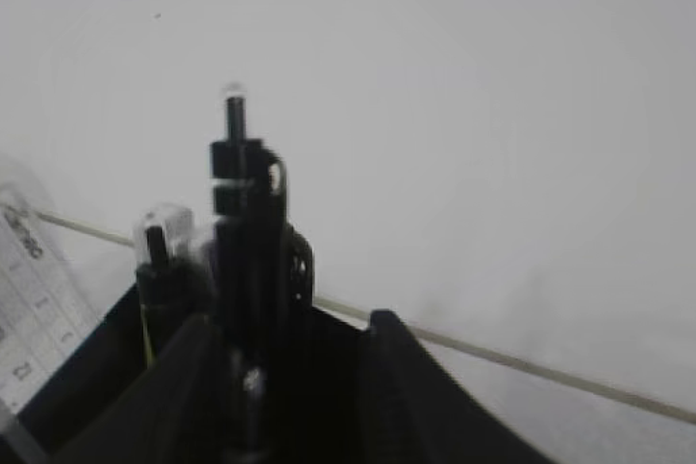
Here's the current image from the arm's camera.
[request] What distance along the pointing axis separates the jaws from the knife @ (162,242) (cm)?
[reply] 3.2
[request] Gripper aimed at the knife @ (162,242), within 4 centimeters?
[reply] yes
